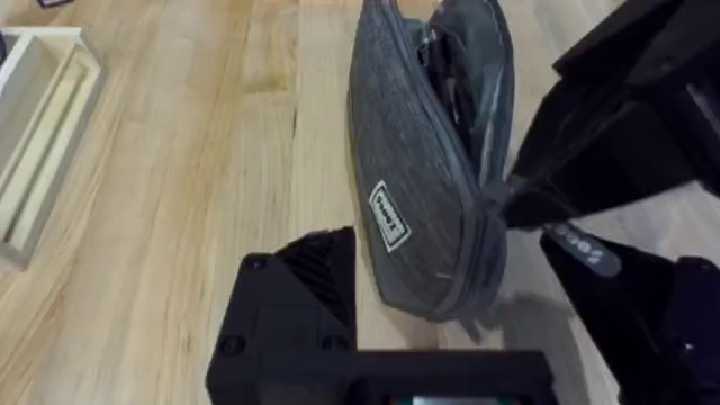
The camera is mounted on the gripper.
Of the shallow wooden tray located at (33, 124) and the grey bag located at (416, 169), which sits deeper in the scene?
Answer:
the shallow wooden tray
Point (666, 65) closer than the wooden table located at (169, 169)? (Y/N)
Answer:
Y
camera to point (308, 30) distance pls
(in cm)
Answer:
38.1 cm
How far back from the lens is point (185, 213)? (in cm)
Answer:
28.2 cm
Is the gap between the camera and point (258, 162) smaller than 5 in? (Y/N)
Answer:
N
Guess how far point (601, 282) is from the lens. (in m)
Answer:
0.123 m
